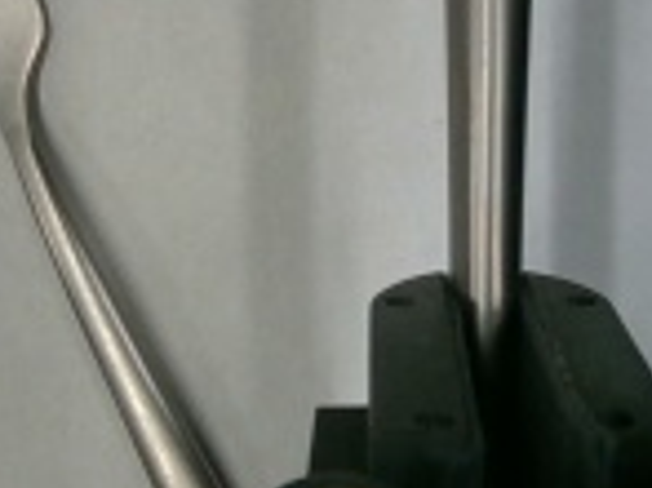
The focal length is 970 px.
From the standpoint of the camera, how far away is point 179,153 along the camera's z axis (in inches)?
6.26

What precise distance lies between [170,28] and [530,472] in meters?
0.103

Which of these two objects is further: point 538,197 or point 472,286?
point 538,197

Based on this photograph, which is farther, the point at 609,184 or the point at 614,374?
the point at 609,184

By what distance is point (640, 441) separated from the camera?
67mm

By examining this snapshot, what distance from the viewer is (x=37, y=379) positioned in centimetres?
16.1

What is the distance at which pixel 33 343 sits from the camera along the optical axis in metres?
0.161

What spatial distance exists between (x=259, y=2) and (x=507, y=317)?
86 mm

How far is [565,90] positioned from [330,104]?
0.038 m

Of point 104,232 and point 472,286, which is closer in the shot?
point 472,286

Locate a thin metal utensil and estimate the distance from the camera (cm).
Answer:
(485, 24), 8.7 cm

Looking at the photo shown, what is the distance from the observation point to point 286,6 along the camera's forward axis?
158 mm

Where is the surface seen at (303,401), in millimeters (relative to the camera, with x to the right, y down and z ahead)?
(-3, 26, 156)

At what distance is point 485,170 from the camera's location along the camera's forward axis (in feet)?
0.293

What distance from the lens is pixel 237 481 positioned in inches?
6.19

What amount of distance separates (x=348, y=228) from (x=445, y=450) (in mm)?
88

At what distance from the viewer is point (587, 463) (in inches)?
2.69

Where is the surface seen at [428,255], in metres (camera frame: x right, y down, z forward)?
(0.017, 0.002, 0.154)
